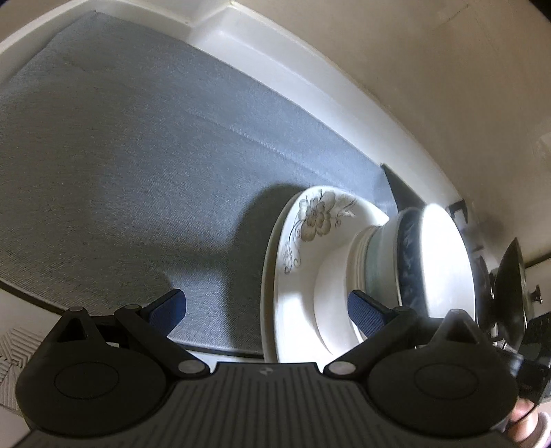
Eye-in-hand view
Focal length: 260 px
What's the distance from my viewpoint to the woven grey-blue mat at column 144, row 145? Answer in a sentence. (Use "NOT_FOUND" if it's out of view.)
The woven grey-blue mat at column 144, row 145 is at a depth of 7.1 inches.

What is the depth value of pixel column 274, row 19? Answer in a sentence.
From the viewpoint of this photo, pixel column 274, row 19 is 11.7 inches away.

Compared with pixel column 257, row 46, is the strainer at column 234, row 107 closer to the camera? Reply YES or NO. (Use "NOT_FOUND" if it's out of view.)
NOT_FOUND

